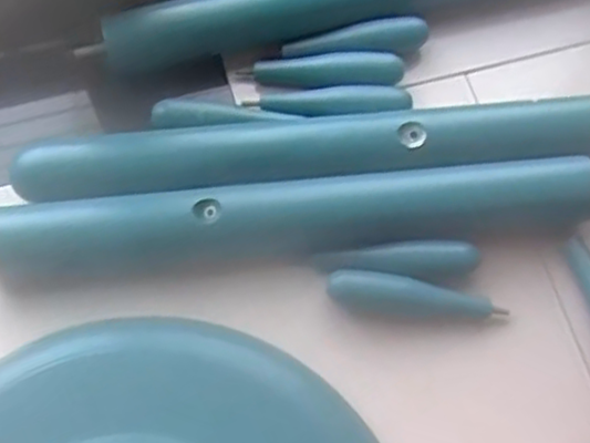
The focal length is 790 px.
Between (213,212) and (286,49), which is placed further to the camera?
(286,49)

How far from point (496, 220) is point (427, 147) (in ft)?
0.260

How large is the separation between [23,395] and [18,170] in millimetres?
172

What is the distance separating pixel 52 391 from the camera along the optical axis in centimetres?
57.0

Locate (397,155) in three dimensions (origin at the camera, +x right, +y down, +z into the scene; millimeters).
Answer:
(81, -52, 624)

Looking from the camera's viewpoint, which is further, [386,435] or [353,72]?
[353,72]

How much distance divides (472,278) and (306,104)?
0.654ft

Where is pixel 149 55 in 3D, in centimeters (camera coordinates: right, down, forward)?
(-12.3, -14.1, 66.8)

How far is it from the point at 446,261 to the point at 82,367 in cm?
28.9

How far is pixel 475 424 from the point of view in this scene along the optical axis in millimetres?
604

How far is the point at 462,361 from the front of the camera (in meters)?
0.617

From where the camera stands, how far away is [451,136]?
2.059ft

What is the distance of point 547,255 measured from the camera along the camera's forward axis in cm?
63.7

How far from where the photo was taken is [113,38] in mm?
651

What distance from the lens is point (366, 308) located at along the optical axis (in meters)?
0.618

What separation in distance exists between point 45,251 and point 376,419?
0.928 feet

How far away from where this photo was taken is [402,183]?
2.042 ft

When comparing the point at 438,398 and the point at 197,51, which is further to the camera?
the point at 197,51

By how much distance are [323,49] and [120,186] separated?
21.2 centimetres

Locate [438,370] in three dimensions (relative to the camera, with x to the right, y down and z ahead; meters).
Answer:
(0.111, 0.115, 0.614)

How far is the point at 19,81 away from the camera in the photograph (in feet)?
3.156
